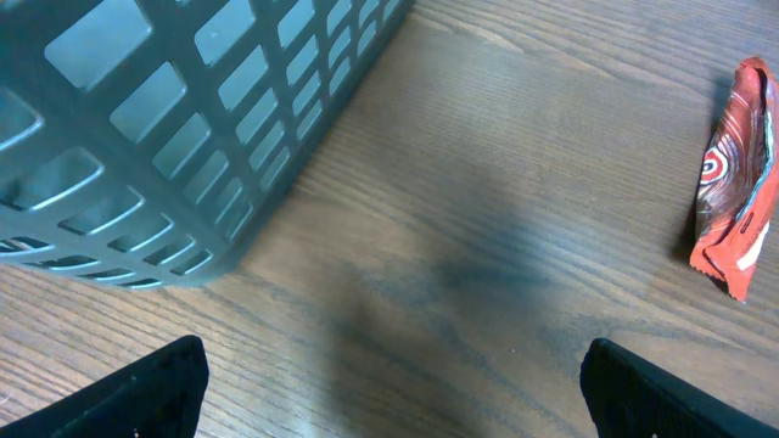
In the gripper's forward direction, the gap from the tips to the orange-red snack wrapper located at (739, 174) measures 15.9 cm.
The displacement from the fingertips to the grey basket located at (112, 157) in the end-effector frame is 7.6 cm left, 4.0 cm up and 3.3 cm forward.
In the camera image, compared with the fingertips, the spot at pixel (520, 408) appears lower.
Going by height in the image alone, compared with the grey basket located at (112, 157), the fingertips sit lower.
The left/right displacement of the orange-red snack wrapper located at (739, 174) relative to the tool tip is 21.5 cm right.
